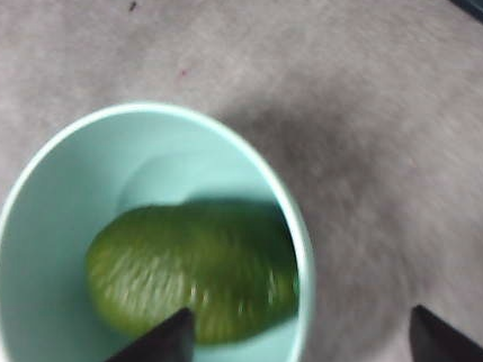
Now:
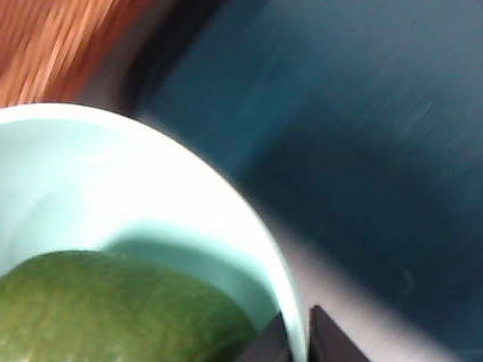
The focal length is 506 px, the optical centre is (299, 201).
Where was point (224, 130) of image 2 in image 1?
out of view
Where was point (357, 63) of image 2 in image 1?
out of view
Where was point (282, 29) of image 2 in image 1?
out of view
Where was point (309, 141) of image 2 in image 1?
out of view
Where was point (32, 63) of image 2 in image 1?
out of view
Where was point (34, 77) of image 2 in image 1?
out of view
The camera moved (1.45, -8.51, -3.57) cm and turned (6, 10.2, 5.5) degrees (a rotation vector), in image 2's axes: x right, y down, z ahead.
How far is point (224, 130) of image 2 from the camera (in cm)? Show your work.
In image 1: out of view, so can't triangulate
Depth ≈ 25.1 cm
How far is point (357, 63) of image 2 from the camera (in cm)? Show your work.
In image 1: out of view, so can't triangulate
Depth ≈ 24.4 cm
